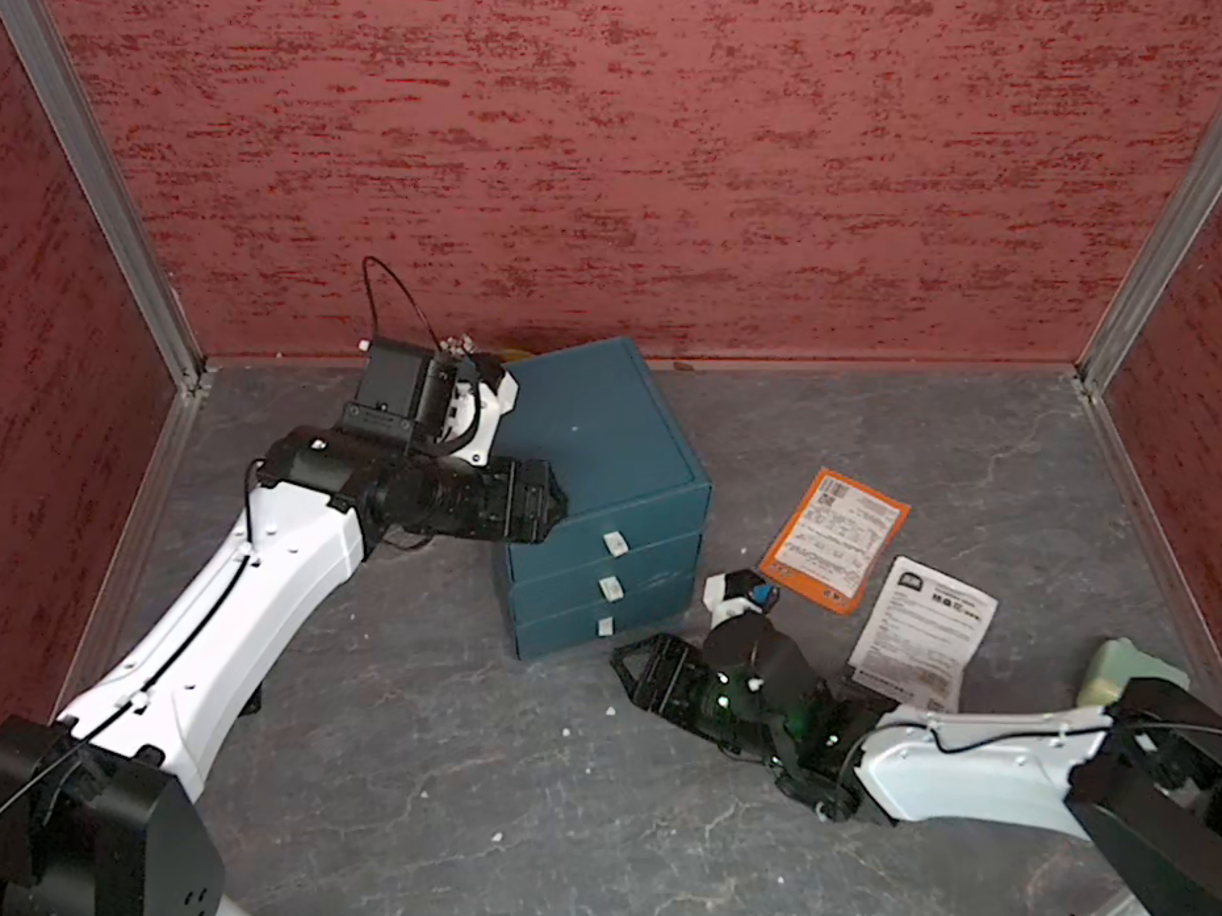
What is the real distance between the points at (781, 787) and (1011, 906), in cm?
30.7
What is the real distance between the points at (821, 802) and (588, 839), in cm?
27.6
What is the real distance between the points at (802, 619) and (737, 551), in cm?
10.5
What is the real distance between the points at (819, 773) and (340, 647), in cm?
52.1
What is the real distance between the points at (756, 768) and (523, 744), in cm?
22.3
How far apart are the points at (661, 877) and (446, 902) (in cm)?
18.9
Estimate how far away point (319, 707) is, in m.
0.941
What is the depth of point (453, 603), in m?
1.013
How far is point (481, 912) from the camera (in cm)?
82.0
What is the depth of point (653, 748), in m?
0.909
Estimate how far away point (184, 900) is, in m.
0.453
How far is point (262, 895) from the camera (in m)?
0.827
